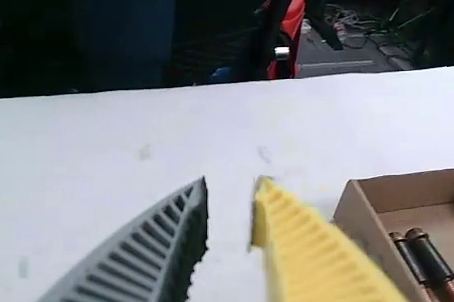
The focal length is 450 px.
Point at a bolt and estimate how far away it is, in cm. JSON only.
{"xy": [440, 274], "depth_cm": 34.2}
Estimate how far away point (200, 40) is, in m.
0.782
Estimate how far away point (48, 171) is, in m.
0.395
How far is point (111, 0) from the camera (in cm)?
53.5
